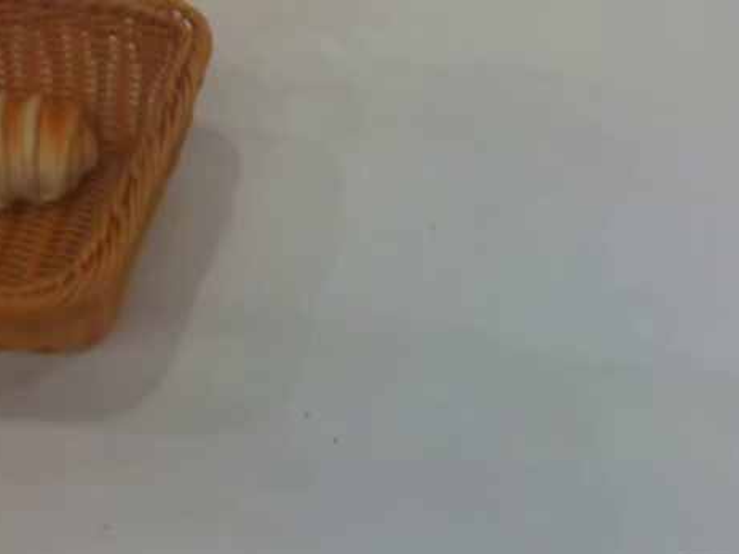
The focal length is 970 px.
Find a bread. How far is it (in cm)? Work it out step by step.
Position in the image: (10, 149)
Endpoints: (16, 97), (18, 199)
Size in pixels = sqrt((18 - 16)^2 + (199 - 97)^2) = 102 px
Actual size ≈ 5.1 cm
Distance = focal length * actual size / size in pixels = 970 * 5.1 / 102 = 48.5 cm
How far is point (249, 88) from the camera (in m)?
0.588
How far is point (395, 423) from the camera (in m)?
0.476
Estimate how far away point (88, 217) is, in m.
0.521
